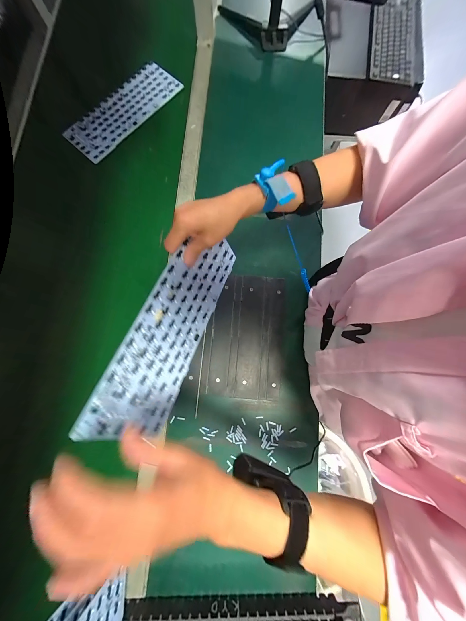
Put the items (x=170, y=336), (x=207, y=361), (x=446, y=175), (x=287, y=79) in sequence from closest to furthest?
1. (x=446, y=175)
2. (x=170, y=336)
3. (x=207, y=361)
4. (x=287, y=79)

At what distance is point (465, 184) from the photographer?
0.151 m

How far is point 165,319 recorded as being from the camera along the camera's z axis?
274 millimetres

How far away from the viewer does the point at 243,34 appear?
1.923 feet

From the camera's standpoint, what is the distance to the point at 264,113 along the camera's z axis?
704 millimetres

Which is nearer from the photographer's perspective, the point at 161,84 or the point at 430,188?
the point at 430,188

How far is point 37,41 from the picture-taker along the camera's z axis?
63.3cm

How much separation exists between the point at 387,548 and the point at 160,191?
783mm

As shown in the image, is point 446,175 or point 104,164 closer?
point 446,175

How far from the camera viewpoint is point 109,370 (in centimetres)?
22.4

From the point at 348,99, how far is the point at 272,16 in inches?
12.68

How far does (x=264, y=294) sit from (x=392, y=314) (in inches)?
11.16

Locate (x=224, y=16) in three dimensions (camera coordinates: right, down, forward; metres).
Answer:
(-0.022, -0.806, 0.588)

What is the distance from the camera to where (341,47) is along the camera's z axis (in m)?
0.763

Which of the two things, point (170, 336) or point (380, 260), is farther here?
point (170, 336)

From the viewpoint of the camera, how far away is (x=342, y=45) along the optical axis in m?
0.756

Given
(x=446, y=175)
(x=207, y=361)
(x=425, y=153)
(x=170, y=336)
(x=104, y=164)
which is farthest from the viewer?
(x=104, y=164)

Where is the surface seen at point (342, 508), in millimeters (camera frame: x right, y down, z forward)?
(111, 201, 217)

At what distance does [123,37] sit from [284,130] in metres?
0.704

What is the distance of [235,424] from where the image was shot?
425 millimetres

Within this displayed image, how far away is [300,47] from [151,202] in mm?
590

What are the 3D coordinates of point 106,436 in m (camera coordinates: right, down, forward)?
(-0.136, 0.136, 0.232)

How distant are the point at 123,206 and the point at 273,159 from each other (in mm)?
603
